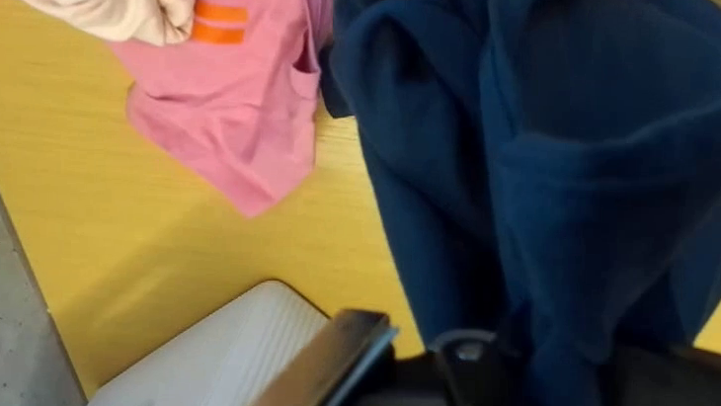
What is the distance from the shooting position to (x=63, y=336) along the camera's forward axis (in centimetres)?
64.8

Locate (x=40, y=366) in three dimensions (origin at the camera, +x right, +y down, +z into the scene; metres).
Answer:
(-0.267, 0.138, 0.628)

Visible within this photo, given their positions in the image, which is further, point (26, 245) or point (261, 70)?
point (26, 245)

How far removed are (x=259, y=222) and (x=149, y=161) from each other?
8.3cm

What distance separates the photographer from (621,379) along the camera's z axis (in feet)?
0.393

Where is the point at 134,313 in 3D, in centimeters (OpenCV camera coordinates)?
(-18.3, 9.1, 60.9)

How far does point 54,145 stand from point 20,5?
0.099 meters

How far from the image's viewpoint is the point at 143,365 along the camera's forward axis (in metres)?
0.610

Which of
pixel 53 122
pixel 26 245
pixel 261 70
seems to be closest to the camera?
pixel 261 70

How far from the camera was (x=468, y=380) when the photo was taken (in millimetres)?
112

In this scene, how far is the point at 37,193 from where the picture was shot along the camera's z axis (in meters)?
0.551

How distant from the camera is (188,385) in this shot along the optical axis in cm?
49.2

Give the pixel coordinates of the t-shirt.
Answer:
(624, 78)

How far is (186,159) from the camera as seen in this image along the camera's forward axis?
48.2 centimetres

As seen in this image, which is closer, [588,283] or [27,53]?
[588,283]

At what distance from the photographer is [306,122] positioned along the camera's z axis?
447mm

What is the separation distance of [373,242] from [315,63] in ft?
0.454

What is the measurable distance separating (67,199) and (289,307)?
6.98 inches
